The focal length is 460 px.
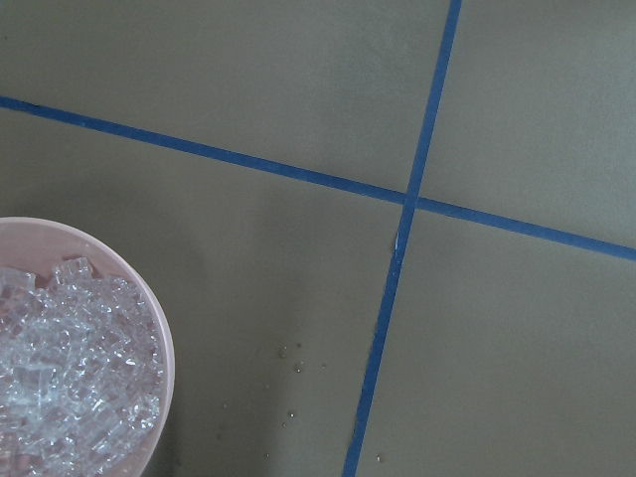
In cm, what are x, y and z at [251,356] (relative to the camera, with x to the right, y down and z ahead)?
(-5.5, 9.7, 37.3)

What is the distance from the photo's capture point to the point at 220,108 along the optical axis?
40.1 centimetres

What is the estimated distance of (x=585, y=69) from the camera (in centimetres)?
40.9

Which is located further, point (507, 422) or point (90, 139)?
point (90, 139)

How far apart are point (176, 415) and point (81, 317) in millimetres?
108

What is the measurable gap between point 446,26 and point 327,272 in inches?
9.71

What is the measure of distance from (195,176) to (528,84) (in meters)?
0.303

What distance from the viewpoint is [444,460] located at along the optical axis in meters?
0.364

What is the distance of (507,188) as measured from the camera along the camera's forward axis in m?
0.394

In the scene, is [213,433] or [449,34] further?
[449,34]

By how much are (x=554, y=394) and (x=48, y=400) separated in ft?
1.240

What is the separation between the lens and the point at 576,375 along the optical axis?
1.226 feet

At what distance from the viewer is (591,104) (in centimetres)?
40.5

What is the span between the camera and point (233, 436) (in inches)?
14.33

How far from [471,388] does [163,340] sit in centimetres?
24.3

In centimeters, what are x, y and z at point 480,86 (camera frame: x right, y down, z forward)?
(14.2, -13.3, 40.6)

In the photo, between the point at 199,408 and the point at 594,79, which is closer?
the point at 199,408

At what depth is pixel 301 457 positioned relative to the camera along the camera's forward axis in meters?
0.363

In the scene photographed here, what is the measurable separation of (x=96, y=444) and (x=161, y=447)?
6.3cm

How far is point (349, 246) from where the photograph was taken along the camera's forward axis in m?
0.386

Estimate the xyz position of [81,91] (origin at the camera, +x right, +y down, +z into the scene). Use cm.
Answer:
(-20.8, -12.7, 40.2)
